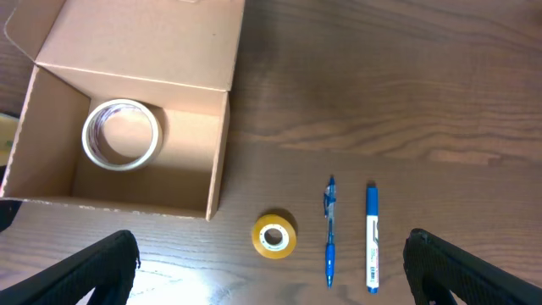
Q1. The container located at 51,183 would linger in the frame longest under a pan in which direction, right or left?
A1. left

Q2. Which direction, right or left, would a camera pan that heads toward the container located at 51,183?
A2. left

